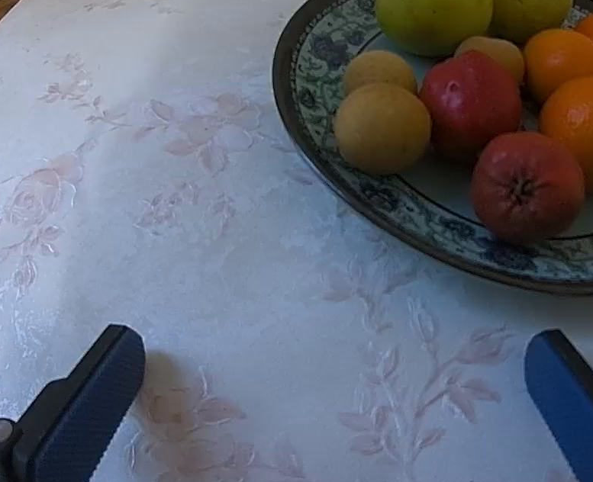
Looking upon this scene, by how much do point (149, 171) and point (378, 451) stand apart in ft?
0.368

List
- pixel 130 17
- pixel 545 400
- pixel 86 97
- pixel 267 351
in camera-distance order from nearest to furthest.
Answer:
pixel 545 400 < pixel 267 351 < pixel 86 97 < pixel 130 17

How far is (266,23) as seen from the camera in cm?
20.0

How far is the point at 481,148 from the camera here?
12.3 centimetres

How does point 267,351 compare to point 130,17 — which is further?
point 130,17

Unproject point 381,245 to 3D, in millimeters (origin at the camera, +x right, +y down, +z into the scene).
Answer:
(24, 1, 130)

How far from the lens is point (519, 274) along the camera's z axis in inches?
4.12

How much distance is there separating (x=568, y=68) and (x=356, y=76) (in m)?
0.073

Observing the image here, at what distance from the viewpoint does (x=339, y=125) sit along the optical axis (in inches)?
4.79

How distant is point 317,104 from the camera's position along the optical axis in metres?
0.150

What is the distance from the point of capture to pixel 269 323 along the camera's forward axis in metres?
0.120

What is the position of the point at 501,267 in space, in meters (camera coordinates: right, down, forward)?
(0.050, 0.007, 0.107)

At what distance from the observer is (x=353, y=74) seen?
0.139 meters

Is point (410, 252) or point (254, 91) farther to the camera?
point (254, 91)

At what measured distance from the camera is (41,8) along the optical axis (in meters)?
0.240

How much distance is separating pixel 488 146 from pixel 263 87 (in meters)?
0.094

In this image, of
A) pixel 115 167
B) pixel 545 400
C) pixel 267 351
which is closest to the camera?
pixel 545 400

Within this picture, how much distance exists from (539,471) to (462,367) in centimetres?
3.4

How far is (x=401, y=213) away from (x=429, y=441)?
0.195ft

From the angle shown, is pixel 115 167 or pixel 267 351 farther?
pixel 115 167

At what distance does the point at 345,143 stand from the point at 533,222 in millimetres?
53

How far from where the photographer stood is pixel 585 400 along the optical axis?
7.3cm

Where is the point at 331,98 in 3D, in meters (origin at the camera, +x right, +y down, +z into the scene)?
(0.012, -0.049, 0.154)
